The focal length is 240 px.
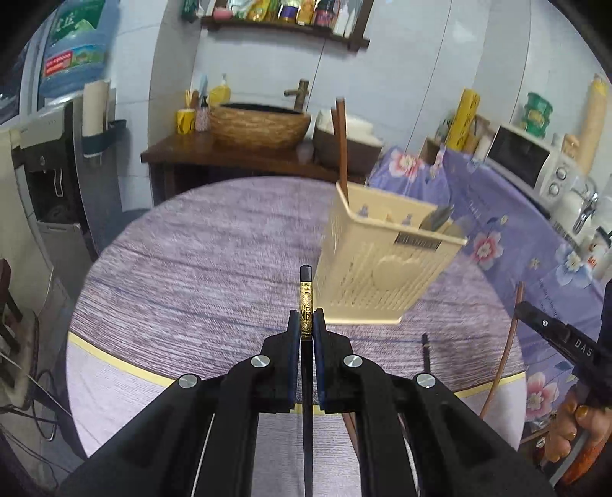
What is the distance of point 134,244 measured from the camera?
0.964 ft

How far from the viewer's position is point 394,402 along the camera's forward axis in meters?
0.060

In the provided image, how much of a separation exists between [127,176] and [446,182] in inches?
53.82

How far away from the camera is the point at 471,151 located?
866mm

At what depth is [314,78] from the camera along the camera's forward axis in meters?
0.862

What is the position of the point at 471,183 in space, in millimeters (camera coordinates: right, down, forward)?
(704, -314, 788)

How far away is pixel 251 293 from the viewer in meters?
0.290

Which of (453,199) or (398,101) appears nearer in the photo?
(453,199)

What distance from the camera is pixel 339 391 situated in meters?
0.067

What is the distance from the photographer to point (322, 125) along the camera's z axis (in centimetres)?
64.8

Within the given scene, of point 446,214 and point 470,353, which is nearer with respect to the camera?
point 446,214

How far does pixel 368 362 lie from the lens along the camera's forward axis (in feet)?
0.249

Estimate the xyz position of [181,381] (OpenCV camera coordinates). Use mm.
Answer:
(-41, 41, 61)

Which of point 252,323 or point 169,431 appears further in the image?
point 252,323

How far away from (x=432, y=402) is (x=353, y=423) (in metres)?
0.182

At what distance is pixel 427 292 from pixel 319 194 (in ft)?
1.075

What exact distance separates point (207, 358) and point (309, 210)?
35.0 cm

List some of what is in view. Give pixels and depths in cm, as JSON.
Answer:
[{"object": "cream basket", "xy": [379, 283], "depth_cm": 23.6}, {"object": "round worktop", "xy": [199, 268], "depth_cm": 30.0}]
